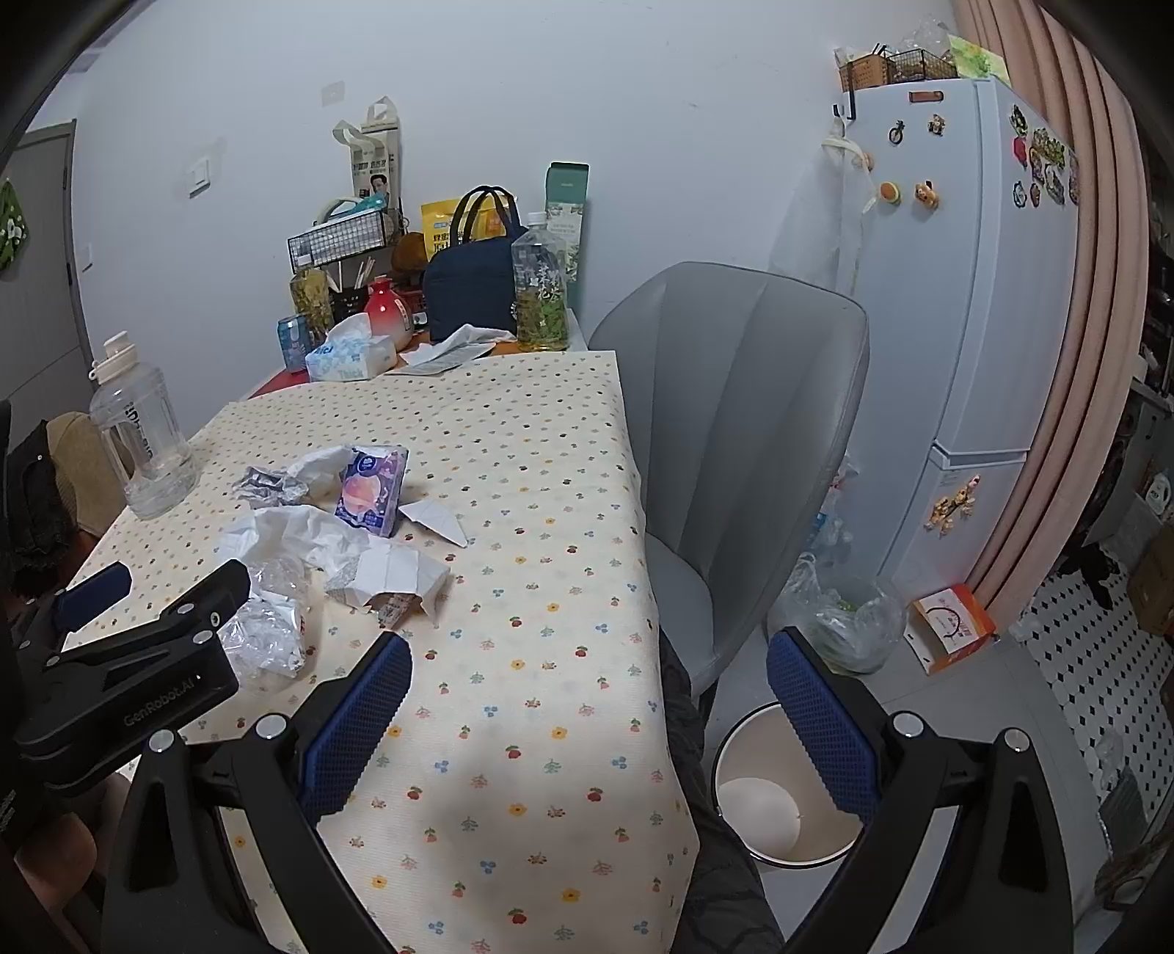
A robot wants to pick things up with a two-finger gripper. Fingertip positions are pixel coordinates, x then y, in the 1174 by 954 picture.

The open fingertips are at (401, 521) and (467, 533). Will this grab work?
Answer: No

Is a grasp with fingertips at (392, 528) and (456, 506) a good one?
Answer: No

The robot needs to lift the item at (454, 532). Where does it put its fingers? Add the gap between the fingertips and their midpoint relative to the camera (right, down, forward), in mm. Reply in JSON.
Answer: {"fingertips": [[404, 542], [461, 512]], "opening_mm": 52, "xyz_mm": [-120, 19, 339]}

